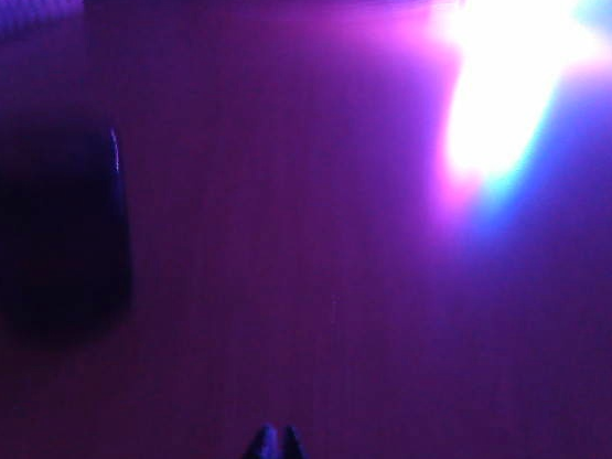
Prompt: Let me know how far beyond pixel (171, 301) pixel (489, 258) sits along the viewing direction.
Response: About 3in

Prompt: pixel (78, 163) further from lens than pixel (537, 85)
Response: No

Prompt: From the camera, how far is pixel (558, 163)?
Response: About 22in

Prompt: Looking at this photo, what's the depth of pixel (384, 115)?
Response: About 26in

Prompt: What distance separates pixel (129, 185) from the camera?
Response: About 18in

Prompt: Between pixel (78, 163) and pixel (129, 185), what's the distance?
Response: About 6in

